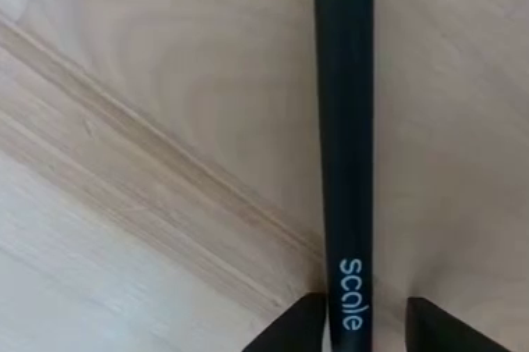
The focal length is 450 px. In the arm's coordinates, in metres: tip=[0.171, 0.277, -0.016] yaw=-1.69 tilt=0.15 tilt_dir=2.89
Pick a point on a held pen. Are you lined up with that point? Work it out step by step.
Held pen: pixel (344, 150)
Spot straight below the gripper: (368, 311)
Offset right in the picture ≈ -0.007 m
Offset up in the picture ≈ 0.042 m
Picture right, in the arm's axes = (cos(yaw), sin(yaw)) = (cos(-1.69), sin(-1.69)) = (-0.119, -0.993)
Picture up, in the arm's axes = (-sin(yaw), cos(yaw)) = (0.993, -0.119)
Move = offset right × picture right + offset up × picture up = -0.007 × (-0.119, -0.993) + 0.042 × (0.993, -0.119) = (0.043, 0.002) m
Goal = tip + move = (0.171, 0.277) + (0.043, 0.002) = (0.214, 0.279) m
Distance to move = √(0.043² + 0.002²) = 0.043 m
Lined up (within 0.02 m)? 0.043 ≥ 0.02, so no
